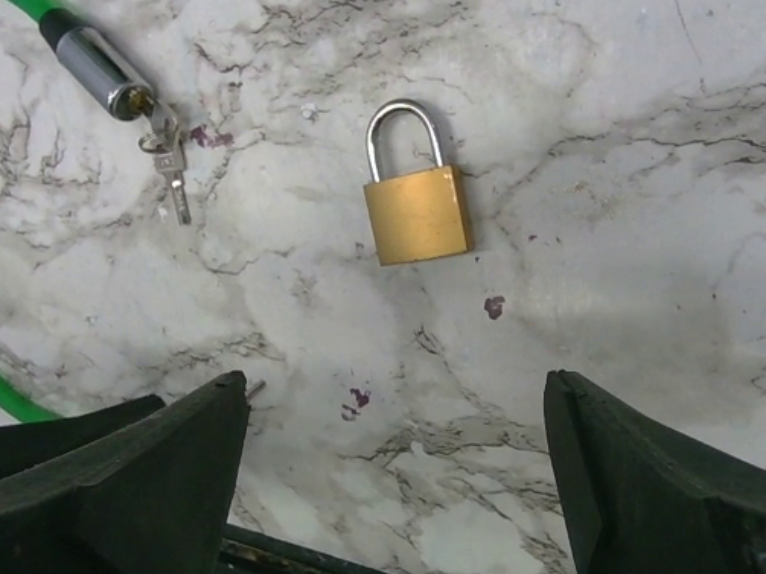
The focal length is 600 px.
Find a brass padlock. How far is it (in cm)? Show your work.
Position in the image: (419, 209)
Edge pixels: (395, 100), (427, 260)
Span in pixels = √((427 − 395)² + (260 − 100)²) = 163 px
Physical span ≈ 5.7 cm
Depth = focal length × physical span ÷ span in pixels = 600 × 5.7 ÷ 163 = 21.0 cm
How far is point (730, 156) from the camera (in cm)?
17.5
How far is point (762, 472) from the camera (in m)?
0.084
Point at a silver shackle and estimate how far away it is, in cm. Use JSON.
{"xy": [402, 105], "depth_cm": 20.9}
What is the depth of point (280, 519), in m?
0.313
